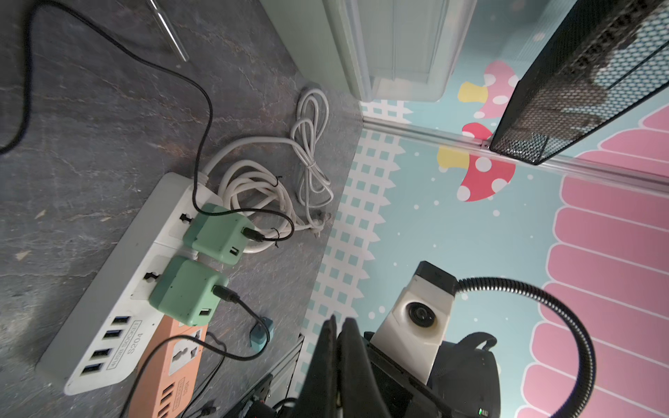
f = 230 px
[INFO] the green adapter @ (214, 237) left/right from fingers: left 105 millimetres
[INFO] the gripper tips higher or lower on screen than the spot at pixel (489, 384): higher
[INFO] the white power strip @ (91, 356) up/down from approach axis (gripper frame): down 76 millimetres
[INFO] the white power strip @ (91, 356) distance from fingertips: 193 millimetres
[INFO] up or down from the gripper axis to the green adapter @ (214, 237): down
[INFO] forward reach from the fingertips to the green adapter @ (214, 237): 104 millimetres
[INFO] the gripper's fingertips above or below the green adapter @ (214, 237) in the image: below
